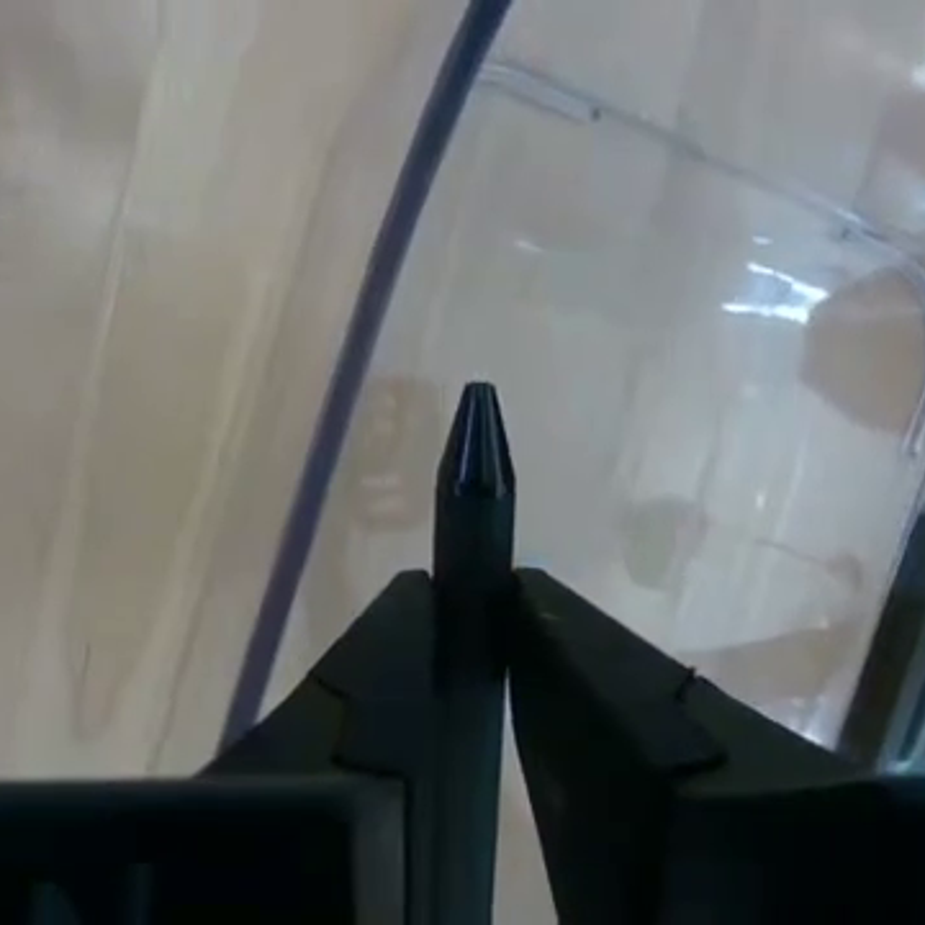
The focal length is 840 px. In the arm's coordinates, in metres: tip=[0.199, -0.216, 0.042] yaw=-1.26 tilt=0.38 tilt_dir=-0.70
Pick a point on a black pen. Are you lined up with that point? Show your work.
Black pen: pixel (476, 476)
Spot straight below the gripper: (357, 534)
Offset right in the picture ≈ -0.002 m
Offset up in the picture ≈ 0.020 m
Picture right, in the arm's axes = (cos(yaw), sin(yaw)) = (cos(-1.26), sin(-1.26)) = (0.306, -0.952)
Picture up, in the arm's axes = (-sin(yaw), cos(yaw)) = (0.952, 0.306)
Move = offset right · picture right + offset up · picture up = -0.002 · (0.306, -0.952) + 0.020 · (0.952, 0.306) = (0.018, 0.008) m
Goal = tip + move = (0.199, -0.216) + (0.018, 0.008) = (0.217, -0.208) m
Distance to move = √(0.018² + 0.008²) = 0.01970 m
Lined up (within 0.02 m)? 0.01970 < 0.02, so yes
